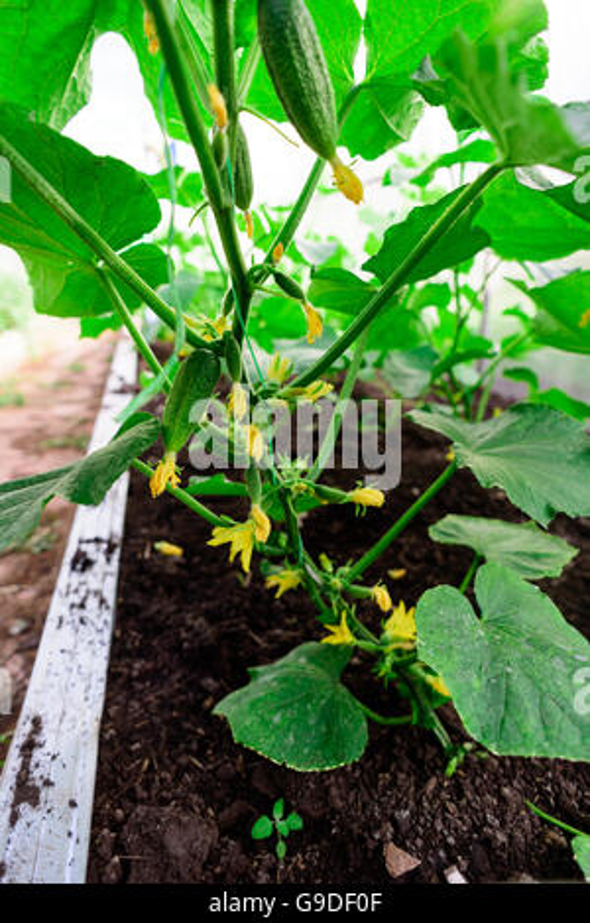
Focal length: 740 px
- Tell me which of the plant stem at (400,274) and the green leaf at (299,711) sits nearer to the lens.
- The plant stem is nearer the lens.
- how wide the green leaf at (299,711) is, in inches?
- Looks like 4 in.
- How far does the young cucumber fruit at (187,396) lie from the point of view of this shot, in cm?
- 46 cm or so.
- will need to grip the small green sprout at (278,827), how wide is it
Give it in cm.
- Close to 3 cm.
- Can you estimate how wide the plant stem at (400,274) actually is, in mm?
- I'd put it at 9 mm.
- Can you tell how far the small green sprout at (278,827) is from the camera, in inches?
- Maybe 22 in.
